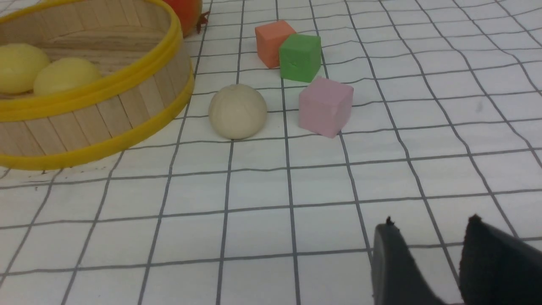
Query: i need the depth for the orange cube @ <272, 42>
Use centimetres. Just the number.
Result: 39.5
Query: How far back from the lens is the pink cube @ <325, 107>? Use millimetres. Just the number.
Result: 305
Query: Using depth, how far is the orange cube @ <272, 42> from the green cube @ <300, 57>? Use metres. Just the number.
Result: 0.041
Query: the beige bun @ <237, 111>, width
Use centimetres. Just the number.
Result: 5.1
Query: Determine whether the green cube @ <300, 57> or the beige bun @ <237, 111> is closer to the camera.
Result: beige bun
